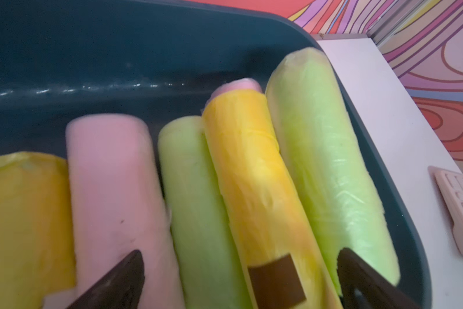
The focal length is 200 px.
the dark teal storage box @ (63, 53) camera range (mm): 140
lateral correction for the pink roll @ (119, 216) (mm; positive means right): -63
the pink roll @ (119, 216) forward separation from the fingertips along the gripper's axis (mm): 15
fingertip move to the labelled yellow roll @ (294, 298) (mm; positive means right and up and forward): 25, -5, -12
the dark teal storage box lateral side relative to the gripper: left
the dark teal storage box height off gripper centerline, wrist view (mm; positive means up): 83
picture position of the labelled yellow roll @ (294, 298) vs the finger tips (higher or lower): lower
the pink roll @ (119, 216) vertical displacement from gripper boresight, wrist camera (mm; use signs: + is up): 13
